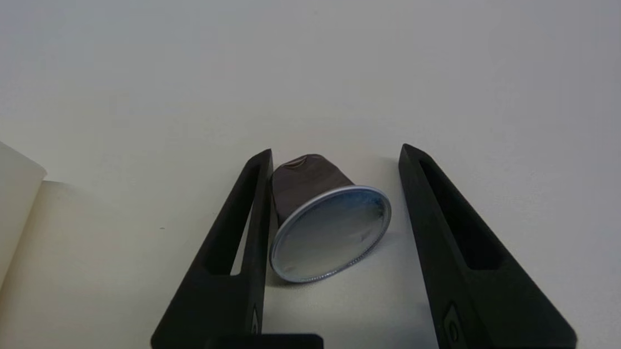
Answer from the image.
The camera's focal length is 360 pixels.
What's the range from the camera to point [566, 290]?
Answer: Maybe 10.4 cm.
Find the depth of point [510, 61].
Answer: 14.0 cm from the camera.
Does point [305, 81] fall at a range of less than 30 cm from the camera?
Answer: yes
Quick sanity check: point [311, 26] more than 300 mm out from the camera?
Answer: no
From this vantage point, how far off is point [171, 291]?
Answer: Roughly 11.1 cm from the viewpoint.
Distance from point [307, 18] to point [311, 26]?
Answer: Around 0.5 cm, point to point.
